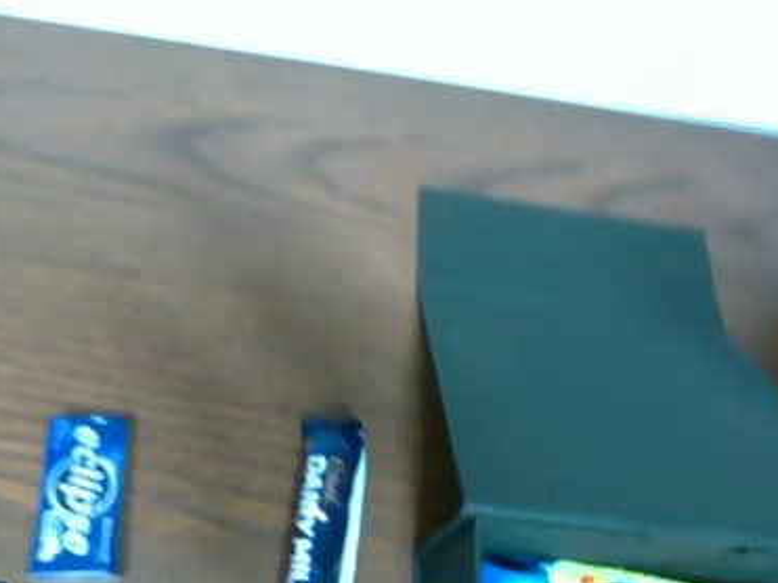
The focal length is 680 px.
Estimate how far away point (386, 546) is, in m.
0.349
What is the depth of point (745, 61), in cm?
49.7
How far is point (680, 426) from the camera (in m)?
0.343
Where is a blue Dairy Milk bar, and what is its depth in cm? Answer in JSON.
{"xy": [323, 571], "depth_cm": 31.5}
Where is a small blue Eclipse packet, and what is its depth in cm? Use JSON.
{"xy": [78, 493], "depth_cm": 31.8}
